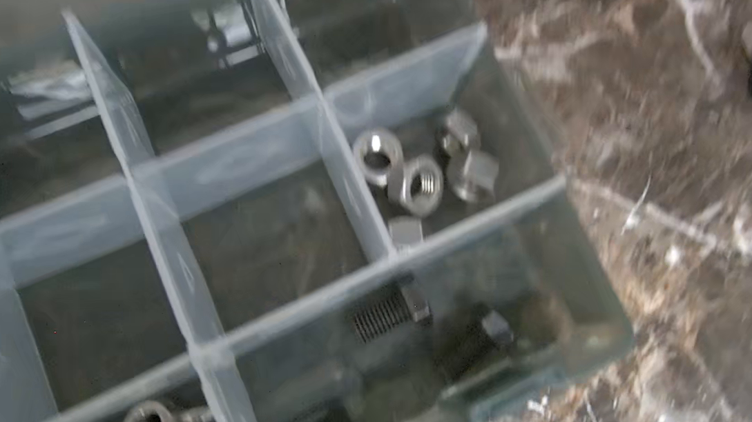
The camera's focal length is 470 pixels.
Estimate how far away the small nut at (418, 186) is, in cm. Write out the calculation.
Actual size ≈ 2.6 cm
Edges: (387, 186), (442, 186)
Apparent size = 442 − 387 = 55 px
Depth = focal length × actual size / apparent size = 470 × 2.6 / 55 = 22.2 cm
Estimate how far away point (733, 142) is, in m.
0.252
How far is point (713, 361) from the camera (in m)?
0.229
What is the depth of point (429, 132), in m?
0.233
